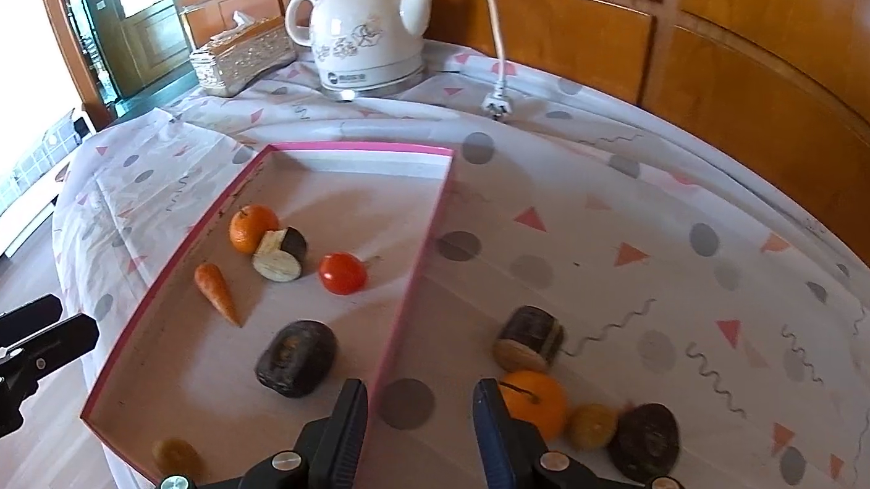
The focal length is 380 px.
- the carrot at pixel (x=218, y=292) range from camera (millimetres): 241
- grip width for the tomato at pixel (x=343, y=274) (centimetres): 3
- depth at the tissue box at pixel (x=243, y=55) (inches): 20
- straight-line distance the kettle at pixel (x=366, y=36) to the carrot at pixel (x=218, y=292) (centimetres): 34
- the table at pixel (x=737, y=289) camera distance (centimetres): 23
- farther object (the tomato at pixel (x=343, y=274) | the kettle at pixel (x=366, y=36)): kettle
